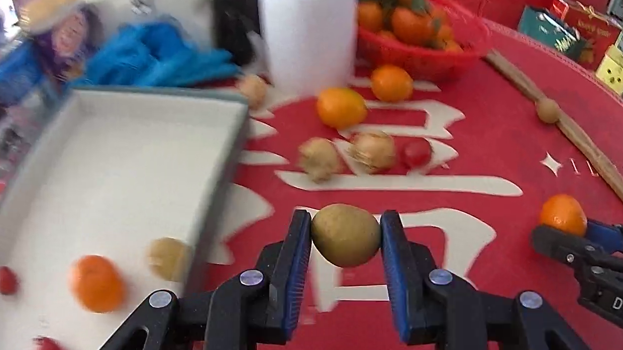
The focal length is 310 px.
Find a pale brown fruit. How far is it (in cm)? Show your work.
Position in the image: (345, 233)
Endpoints: (346, 204), (346, 267)
Size in pixels = 267 - 204 = 63 px
Physical size: about 2.3 cm
Distance = focal length * physical size / size in pixels = 310 * 2.3 / 63 = 11.3 cm
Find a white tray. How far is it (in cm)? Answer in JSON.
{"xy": [123, 170], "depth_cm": 19.5}
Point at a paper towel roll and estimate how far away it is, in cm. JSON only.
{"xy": [308, 11], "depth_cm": 20.9}
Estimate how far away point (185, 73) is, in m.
0.246
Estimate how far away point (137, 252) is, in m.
0.155
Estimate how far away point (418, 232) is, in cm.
18.6
